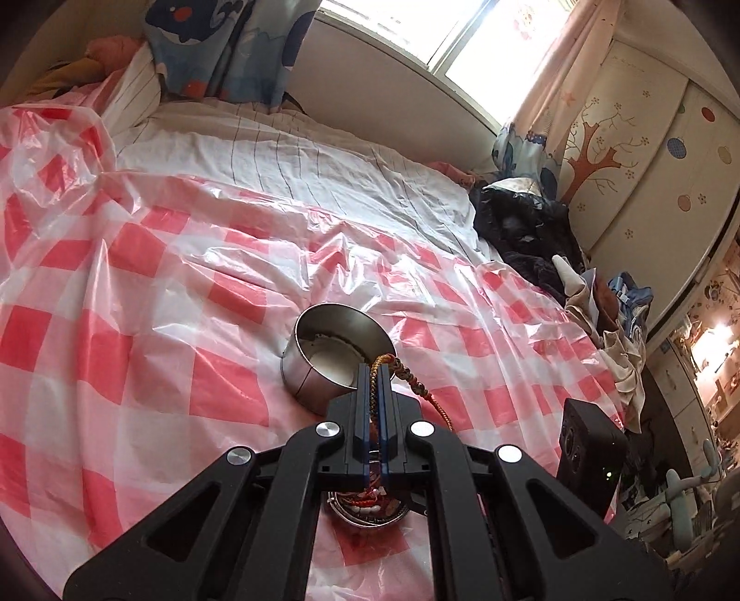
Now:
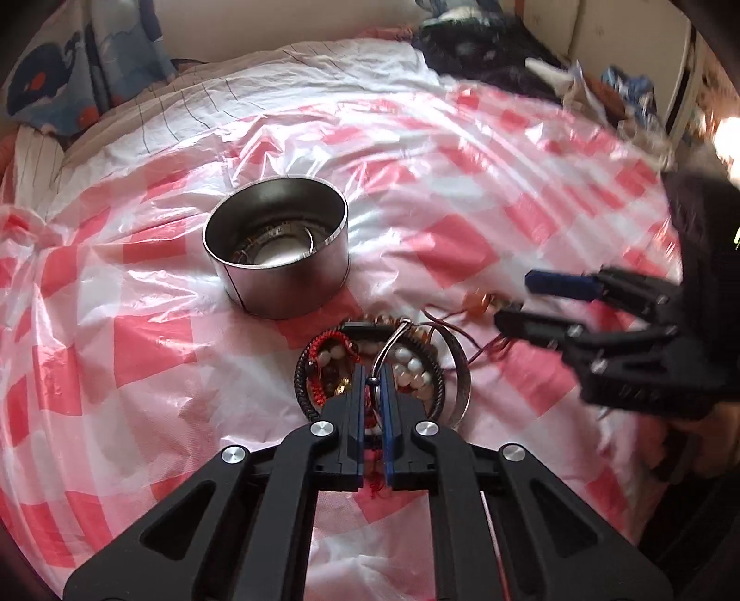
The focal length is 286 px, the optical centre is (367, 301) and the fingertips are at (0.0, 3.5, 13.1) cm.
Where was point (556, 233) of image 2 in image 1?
[513, 422]
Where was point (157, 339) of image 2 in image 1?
[237, 392]
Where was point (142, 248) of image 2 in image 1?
[228, 296]
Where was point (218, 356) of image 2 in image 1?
[281, 428]
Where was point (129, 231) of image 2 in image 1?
[213, 266]
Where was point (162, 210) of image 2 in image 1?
[246, 265]
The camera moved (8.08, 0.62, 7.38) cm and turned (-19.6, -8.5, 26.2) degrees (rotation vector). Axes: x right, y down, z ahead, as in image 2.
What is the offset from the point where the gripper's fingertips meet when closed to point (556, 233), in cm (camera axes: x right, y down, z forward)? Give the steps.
In image 1: (513, 422)
Lens distortion: too large to triangulate
Estimated depth ≈ 21.4 cm
Right of the camera ≈ 17.2 cm
Down from the camera ≈ -6.2 cm
From the fingertips = (right, down, depth) − fingertips = (17.2, -6.2, 21.4) − (0.0, 3.5, 13.1) = (17.2, -9.7, 8.3) cm
If I closed now, would that point be between the fingertips? no
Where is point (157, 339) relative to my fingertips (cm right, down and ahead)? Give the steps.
In image 1: (237, 392)
Lens distortion: too large to triangulate
Estimated depth ≈ 13.5 cm
Right of the camera ≈ -12.5 cm
Down from the camera ≈ 2.3 cm
From the fingertips = (right, down, depth) − fingertips = (-12.5, 2.3, 13.5) − (0.0, 3.5, 13.1) = (-12.5, -1.2, 0.4) cm
If I closed now, would that point be between the fingertips? no
